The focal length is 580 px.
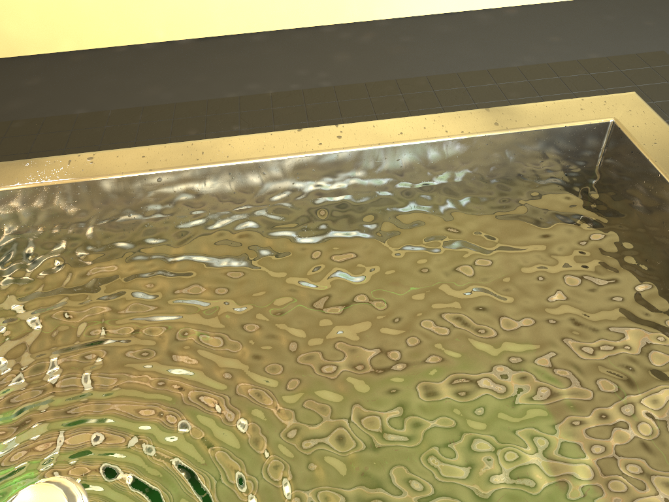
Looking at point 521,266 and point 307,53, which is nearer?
point 521,266

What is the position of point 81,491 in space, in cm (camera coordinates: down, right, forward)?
(20, -21, 47)

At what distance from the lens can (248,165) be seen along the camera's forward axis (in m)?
1.13

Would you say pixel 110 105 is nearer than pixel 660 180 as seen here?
No

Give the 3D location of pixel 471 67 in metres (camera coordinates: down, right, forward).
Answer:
(-0.88, 0.69, 2.93)

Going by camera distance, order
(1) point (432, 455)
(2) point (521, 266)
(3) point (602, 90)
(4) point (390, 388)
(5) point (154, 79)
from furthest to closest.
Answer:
(5) point (154, 79) → (3) point (602, 90) → (2) point (521, 266) → (4) point (390, 388) → (1) point (432, 455)

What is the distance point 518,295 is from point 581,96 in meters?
2.02

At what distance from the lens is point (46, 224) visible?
1.17 metres

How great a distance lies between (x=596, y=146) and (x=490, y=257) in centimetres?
38

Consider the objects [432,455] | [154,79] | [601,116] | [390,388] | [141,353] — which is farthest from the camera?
[154,79]

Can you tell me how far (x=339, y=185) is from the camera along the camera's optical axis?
1.19 metres

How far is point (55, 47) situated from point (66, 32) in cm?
12

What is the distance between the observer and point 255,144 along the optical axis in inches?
45.9

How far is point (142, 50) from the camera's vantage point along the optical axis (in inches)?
129

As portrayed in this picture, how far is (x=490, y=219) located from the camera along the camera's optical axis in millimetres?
1136

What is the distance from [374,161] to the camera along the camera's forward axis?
1.16m

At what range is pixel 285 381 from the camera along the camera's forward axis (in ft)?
2.92

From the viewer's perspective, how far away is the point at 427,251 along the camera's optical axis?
3.53 ft

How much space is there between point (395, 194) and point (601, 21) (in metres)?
2.71

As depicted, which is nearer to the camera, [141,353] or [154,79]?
[141,353]

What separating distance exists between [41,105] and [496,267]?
2.63 m

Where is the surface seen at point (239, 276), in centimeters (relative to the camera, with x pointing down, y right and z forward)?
(6, -17, 106)

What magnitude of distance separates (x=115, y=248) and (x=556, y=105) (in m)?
0.94
